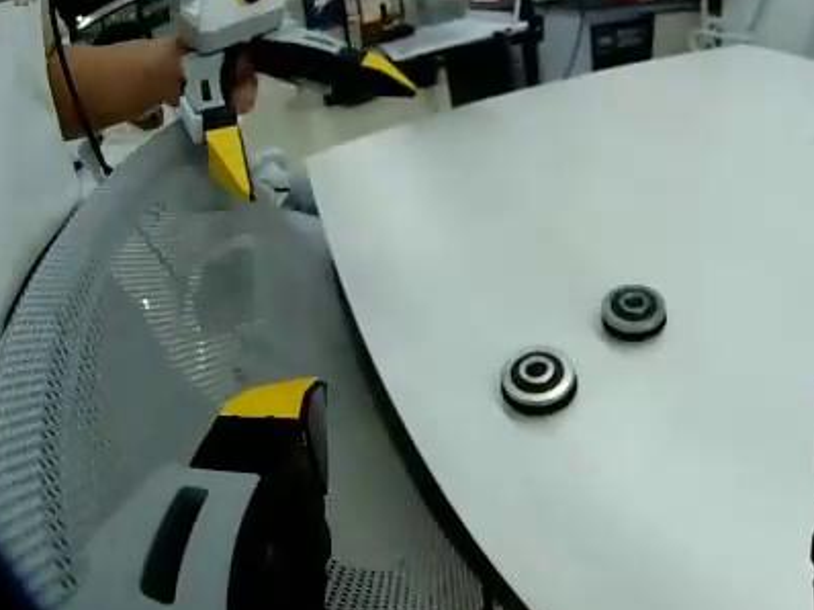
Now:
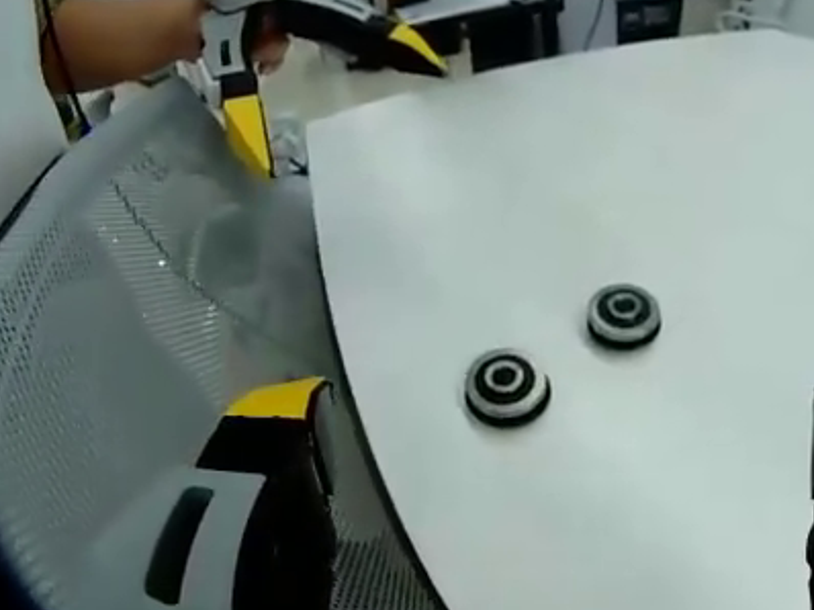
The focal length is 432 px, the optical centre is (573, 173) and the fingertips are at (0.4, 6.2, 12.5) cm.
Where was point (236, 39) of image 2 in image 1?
[215, 78]
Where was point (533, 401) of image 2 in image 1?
[562, 391]
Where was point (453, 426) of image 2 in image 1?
[491, 416]
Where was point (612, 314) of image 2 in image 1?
[624, 310]
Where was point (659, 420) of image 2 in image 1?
[676, 402]
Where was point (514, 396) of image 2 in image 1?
[546, 386]
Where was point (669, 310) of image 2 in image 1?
[674, 305]
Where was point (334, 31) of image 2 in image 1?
[306, 65]
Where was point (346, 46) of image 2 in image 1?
[320, 78]
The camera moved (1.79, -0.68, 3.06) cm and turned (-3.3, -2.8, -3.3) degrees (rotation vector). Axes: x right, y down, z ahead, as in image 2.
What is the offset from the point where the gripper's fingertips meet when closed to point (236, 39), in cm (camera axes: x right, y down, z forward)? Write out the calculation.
In image 1: (215, 78)
Lens distortion: too large to triangulate
Depth by eye ≈ 19.1 cm
Right of the camera ≈ -20.2 cm
Down from the camera ≈ -8.0 cm
Offset = (right, down, depth) - fingertips = (-20.2, -8.0, 19.1) - (0.4, 6.2, 12.5) = (-20.6, -14.2, 6.6) cm
Is that point where the fingertips would close? no
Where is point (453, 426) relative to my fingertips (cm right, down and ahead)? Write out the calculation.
In image 1: (491, 416)
Lens distortion: too large to triangulate
Depth by eye ≈ 18.9 cm
Right of the camera ≈ -6.2 cm
Down from the camera ≈ 13.0 cm
Offset = (right, down, depth) - fingertips = (-6.2, 13.0, 18.9) - (0.4, 6.2, 12.5) = (-6.6, 6.8, 6.4) cm
Is that point where the fingertips would close? no
